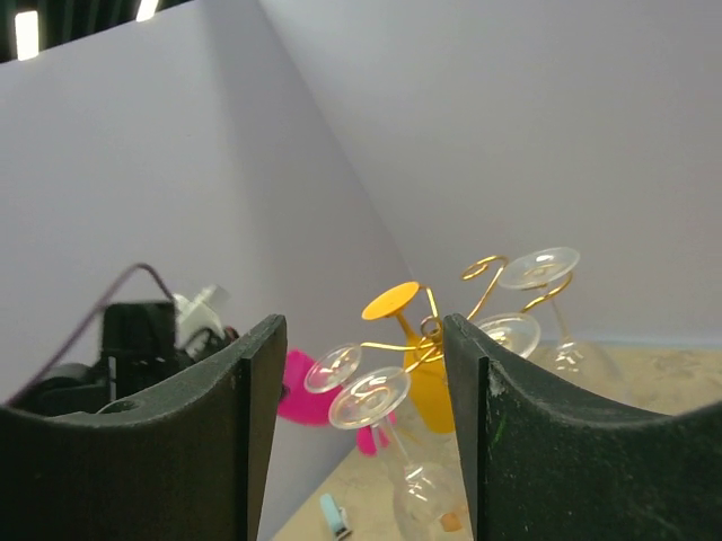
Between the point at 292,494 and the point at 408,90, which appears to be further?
the point at 292,494

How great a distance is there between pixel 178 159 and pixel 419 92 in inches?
17.93

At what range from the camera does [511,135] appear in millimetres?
711

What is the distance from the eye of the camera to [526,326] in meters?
0.30

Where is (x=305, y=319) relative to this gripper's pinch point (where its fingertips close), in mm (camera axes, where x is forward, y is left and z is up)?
(771, 130, -73)

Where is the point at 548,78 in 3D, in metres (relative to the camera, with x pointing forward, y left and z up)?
(0.621, -0.255, 0.281)

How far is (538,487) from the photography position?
6.8cm

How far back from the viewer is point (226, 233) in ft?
2.79

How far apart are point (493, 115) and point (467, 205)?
0.19m

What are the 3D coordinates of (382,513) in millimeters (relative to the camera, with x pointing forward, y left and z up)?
(702, -23, -378)

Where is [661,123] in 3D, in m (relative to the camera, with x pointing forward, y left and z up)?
(0.561, -0.376, 0.196)

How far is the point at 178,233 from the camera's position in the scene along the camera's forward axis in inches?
31.80

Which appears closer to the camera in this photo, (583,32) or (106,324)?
(106,324)

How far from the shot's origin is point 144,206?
782mm

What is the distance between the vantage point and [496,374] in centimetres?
9.3

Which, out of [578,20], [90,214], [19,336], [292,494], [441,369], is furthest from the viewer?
[292,494]

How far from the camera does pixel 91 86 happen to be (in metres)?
0.75

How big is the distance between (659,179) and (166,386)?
0.69 metres

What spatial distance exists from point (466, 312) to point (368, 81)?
1.805 feet

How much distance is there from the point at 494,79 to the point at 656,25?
0.22 metres

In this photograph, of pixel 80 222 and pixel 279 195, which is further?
pixel 279 195

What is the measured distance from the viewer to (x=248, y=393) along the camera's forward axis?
101mm

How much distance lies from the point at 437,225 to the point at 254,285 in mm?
398

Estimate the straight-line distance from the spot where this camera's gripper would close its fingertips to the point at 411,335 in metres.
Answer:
0.37

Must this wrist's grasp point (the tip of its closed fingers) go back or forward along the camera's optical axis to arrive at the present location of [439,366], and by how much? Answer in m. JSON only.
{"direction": "forward", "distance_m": 0.245}

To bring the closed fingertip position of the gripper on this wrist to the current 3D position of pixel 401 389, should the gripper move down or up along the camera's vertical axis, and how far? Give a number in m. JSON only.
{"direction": "down", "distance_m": 0.064}

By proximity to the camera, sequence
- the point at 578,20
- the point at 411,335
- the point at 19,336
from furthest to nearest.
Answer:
1. the point at 19,336
2. the point at 578,20
3. the point at 411,335
